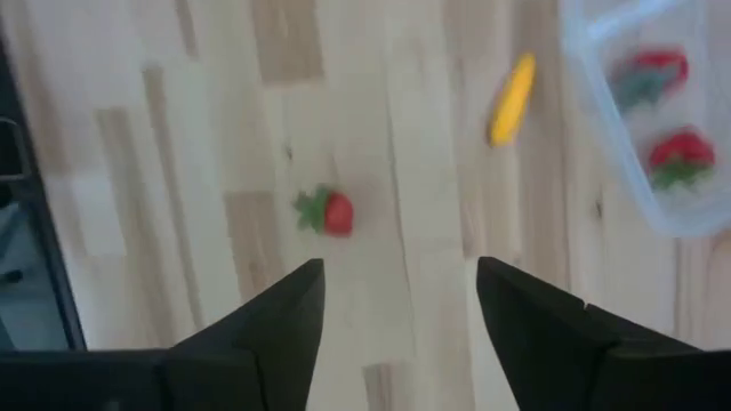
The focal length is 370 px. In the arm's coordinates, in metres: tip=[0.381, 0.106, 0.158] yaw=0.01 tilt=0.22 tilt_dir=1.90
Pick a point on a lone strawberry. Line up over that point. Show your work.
Lone strawberry: at (328, 211)
Where the gripper would land: (397, 199)
Error right in the image ≈ -0.048 m
Error up in the image ≈ -0.007 m
Image right, in the arm's axes = (cos(yaw), sin(yaw)) = (cos(0.01), sin(0.01)) = (1.000, 0.010)
Image up, in the arm's axes = (-sin(yaw), cos(yaw)) = (-0.010, 1.000)
Move = error right × image right + error up × image up = -0.048 × (1.000, 0.010) + (-0.007) × (-0.010, 1.000) = (-0.048, -0.007) m
Goal = tip + move = (0.381, 0.106) + (-0.048, -0.007) = (0.333, 0.099) m
Distance to move = √((-0.048)² + (-0.007)²) = 0.049 m
Lined up already (within 0.02 m)? 0.049 ≥ 0.02, so no
